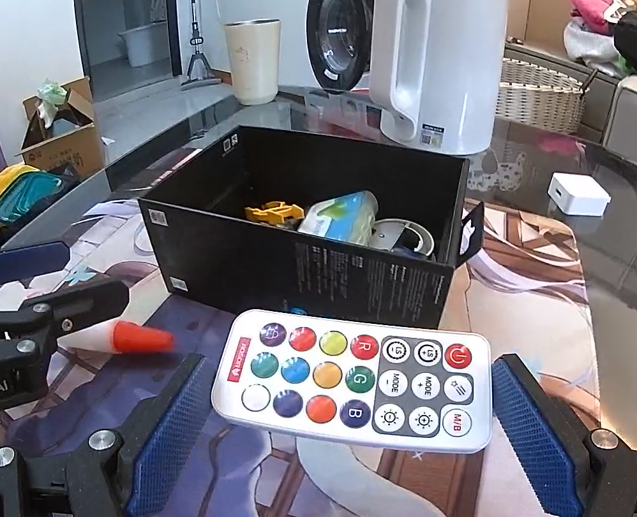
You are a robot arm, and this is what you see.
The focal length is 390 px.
Operator: Is the pack @ (341, 213) further back in the scene than the black box @ (309, 262)?
(1) Yes
(2) No
Robot: (1)
Operator: Which is closer: the point at (442, 50), the remote @ (357, 379)?
(1) the point at (442, 50)
(2) the remote @ (357, 379)
Robot: (2)
Operator: Is it the point at (104, 39) or the point at (514, 274) that's closer to the camera?
(1) the point at (514, 274)
(2) the point at (104, 39)
Robot: (1)
Operator: ok so the point at (249, 358) and the point at (309, 29), which one is further away from the camera in this shot
(1) the point at (249, 358)
(2) the point at (309, 29)
Robot: (2)
Operator: By what amount is the point at (90, 197) deeper than the point at (121, 305)?
(1) 200 mm
(2) 303 mm
Robot: (1)
